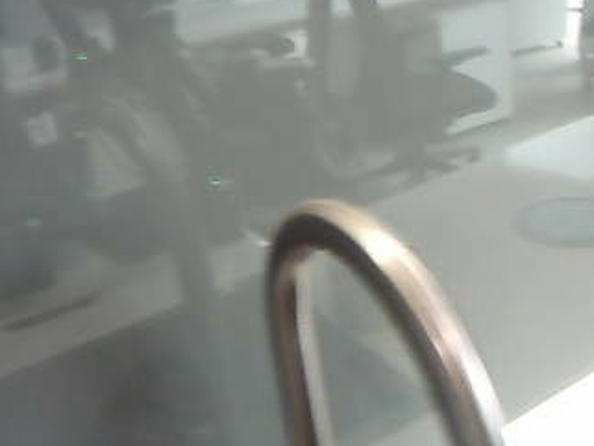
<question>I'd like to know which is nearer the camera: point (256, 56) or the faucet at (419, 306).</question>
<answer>The faucet at (419, 306)</answer>
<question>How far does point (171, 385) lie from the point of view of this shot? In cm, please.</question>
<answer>55.1 cm</answer>
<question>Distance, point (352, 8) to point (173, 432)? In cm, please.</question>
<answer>30.2 cm</answer>
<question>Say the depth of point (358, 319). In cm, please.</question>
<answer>62.0 cm</answer>
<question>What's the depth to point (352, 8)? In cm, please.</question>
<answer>53.6 cm</answer>
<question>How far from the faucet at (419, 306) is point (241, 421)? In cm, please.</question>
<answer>31.1 cm</answer>
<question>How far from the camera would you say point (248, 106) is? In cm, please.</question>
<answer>51.7 cm</answer>
